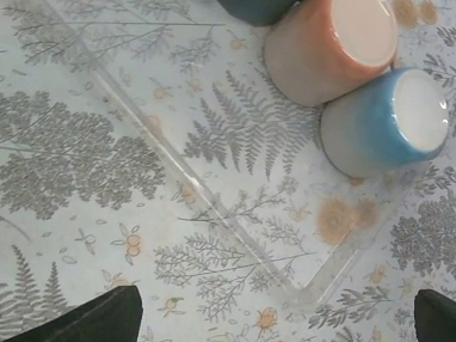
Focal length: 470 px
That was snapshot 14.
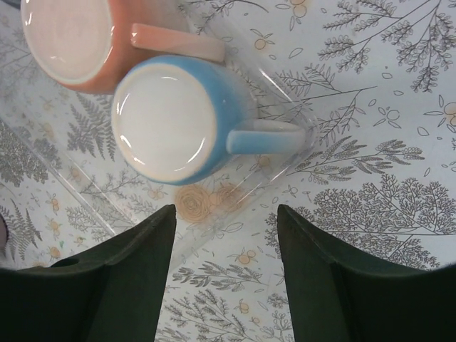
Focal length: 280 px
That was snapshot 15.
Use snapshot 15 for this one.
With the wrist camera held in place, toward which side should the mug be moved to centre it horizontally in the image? right
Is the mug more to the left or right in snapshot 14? right
